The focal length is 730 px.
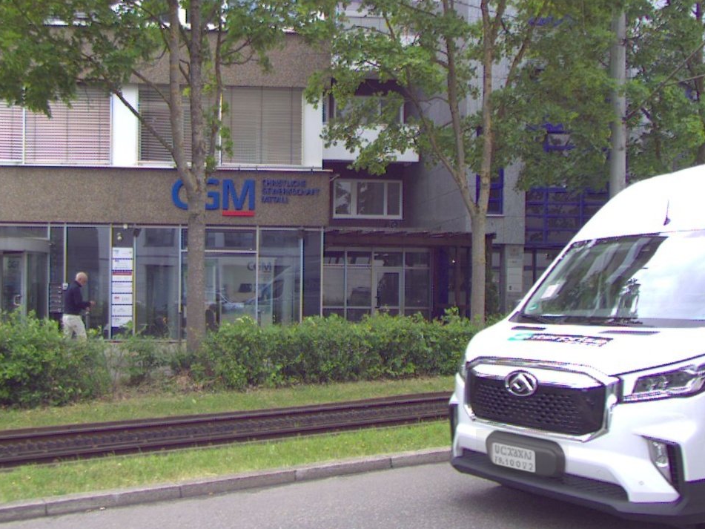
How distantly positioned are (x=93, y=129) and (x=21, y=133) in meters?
1.78

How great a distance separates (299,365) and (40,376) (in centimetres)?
437

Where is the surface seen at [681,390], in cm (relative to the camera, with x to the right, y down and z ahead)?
(199, 75, 485)

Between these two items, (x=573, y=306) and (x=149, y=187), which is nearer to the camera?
(x=573, y=306)

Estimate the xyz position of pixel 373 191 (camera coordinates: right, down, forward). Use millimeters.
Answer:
(868, -3227, 34250)

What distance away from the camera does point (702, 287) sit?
7.03 metres

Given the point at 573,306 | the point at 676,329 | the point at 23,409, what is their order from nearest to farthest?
1. the point at 676,329
2. the point at 573,306
3. the point at 23,409

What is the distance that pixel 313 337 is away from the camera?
12.1 m

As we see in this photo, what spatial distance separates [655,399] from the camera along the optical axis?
4.88 metres

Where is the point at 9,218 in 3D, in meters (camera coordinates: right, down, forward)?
(-8.33, -1.10, 16.76)

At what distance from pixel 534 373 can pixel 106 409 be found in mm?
5658

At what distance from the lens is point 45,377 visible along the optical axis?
9.21 m

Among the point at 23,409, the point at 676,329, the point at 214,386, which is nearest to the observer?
the point at 676,329

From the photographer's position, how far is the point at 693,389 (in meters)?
4.83

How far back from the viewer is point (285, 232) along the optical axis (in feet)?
72.5

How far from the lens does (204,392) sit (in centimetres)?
1029

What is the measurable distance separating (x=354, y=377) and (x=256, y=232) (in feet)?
22.7

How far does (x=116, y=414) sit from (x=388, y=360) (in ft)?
18.3

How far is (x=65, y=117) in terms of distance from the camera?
17.1m

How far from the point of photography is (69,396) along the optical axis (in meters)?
9.24

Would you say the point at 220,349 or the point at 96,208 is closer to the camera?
the point at 220,349

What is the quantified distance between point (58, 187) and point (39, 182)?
0.47m
